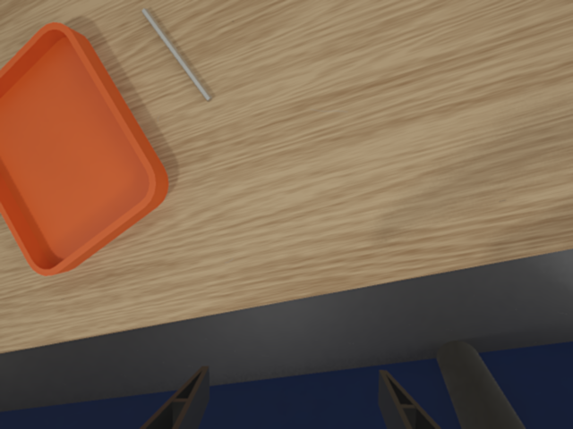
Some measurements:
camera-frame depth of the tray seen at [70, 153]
24.2 centimetres
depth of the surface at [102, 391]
103.4 centimetres
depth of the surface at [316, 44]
19.8 centimetres
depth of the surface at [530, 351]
72.3 centimetres
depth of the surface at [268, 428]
68.3 centimetres
